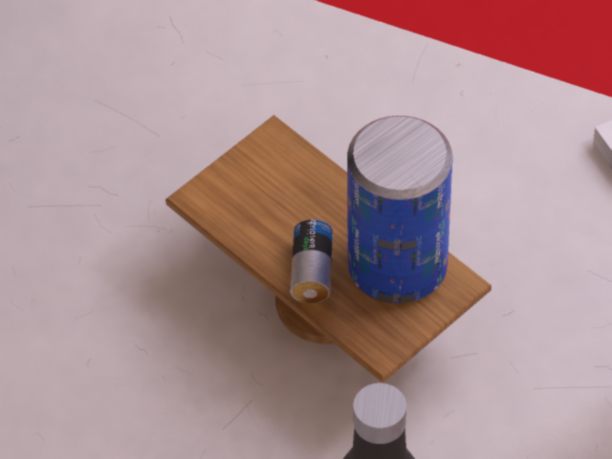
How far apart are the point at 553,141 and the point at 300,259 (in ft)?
0.873

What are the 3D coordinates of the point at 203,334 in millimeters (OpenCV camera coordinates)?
(-70, 71, 1793)

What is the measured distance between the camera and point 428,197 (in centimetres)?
162.8

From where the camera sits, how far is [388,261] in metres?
1.676

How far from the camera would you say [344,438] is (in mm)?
1742

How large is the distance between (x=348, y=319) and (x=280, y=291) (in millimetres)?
50

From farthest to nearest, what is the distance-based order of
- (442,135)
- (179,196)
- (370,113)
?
(370,113) → (179,196) → (442,135)

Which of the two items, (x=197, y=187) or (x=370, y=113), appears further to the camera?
(x=370, y=113)

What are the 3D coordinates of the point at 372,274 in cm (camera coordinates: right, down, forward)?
(4.3, 2.9, 169.4)

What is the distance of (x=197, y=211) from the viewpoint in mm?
1765

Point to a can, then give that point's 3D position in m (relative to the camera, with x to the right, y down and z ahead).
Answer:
(399, 208), at (0.058, -0.013, 1.629)

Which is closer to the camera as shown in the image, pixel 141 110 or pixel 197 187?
pixel 197 187

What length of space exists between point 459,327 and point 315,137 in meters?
0.193

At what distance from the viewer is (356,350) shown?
66.79 inches

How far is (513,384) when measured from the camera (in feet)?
5.789

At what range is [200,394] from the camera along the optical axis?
69.45 inches

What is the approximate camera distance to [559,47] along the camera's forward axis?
3.006 meters

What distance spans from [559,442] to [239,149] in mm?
295
